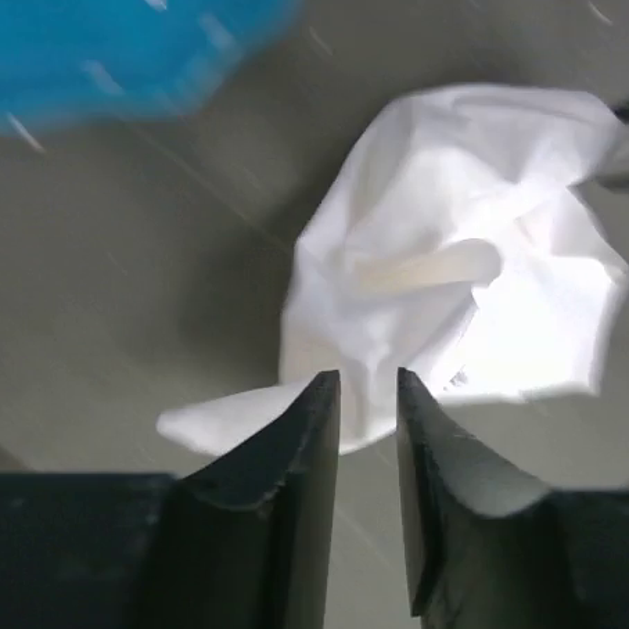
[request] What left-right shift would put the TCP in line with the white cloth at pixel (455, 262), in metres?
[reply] right by 0.032 m
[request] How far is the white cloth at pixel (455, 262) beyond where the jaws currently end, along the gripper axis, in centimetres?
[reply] approx. 6.0 cm
